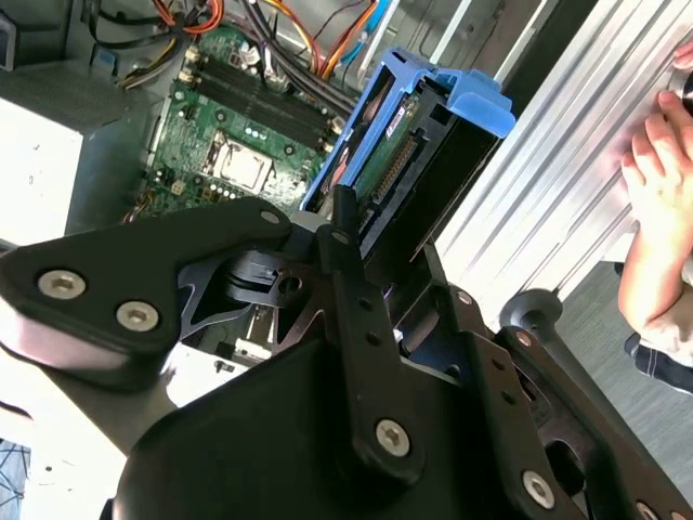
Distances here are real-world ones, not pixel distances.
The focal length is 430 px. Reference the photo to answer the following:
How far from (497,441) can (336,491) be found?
0.099ft

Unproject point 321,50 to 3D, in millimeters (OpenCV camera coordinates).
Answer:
(-23, -199, 410)

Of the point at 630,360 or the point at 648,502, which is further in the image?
the point at 630,360

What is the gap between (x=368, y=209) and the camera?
0.14 metres

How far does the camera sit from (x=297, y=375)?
7.6cm

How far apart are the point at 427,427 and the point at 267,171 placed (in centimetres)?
40.2

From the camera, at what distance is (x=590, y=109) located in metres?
0.44

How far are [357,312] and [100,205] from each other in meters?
0.38

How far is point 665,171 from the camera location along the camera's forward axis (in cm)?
42.1

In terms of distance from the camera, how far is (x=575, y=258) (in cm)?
52.2

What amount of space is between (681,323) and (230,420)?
2.200 feet

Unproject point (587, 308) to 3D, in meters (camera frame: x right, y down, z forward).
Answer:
(0.921, 0.193, 1.618)

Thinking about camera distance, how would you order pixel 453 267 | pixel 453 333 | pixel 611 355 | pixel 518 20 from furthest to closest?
1. pixel 611 355
2. pixel 453 267
3. pixel 518 20
4. pixel 453 333

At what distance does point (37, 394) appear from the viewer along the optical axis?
64mm

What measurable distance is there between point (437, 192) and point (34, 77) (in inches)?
14.21

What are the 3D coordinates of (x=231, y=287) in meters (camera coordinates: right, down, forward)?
(-0.027, 0.007, 0.103)

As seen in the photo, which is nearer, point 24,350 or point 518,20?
point 24,350

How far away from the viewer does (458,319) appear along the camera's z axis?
110mm

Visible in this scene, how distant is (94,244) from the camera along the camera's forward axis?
0.07 m

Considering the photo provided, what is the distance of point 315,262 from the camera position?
0.11 meters

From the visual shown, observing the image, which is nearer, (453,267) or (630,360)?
(453,267)

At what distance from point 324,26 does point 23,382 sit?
411mm

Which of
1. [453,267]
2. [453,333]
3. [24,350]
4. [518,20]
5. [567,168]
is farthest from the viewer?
[453,267]
